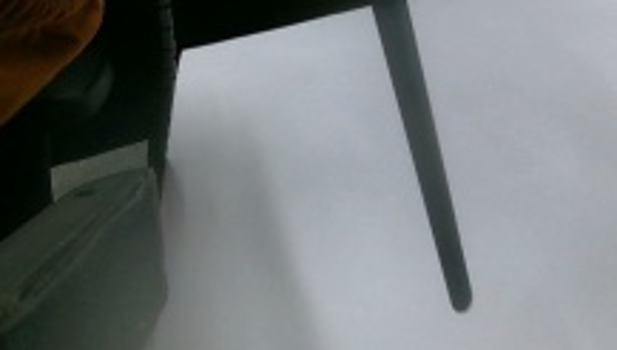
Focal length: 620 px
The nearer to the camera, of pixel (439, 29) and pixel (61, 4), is pixel (61, 4).
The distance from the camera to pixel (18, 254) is 6.9 cm.
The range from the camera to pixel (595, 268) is 24.0 cm.
